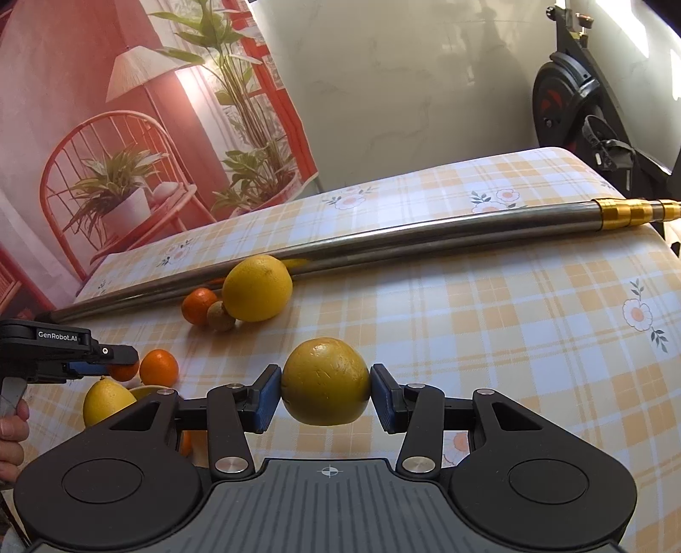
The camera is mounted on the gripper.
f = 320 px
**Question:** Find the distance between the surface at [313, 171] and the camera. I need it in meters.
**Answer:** 1.217 meters.

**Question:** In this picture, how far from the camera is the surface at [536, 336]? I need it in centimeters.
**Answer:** 18.2 centimeters.

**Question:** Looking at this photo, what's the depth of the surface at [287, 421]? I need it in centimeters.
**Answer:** 20.7 centimeters.

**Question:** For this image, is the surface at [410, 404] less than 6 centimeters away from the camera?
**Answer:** Nope.

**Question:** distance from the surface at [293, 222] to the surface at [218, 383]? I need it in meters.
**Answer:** 0.226 meters.

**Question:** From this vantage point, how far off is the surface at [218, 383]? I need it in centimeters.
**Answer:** 25.0 centimeters.

